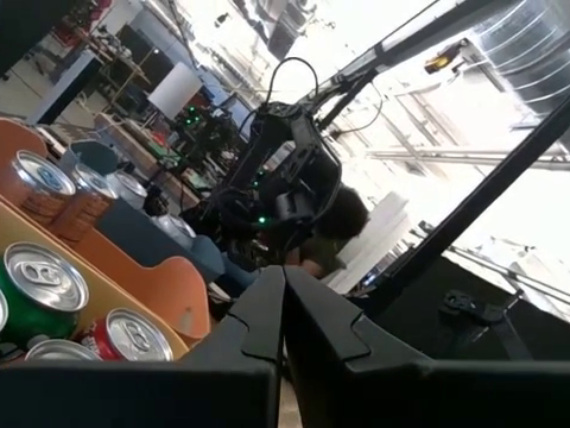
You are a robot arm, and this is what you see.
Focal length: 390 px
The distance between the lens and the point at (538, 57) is 92.9 inches.
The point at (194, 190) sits 72.8 inches from the camera.
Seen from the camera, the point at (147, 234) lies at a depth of 19.7 inches.
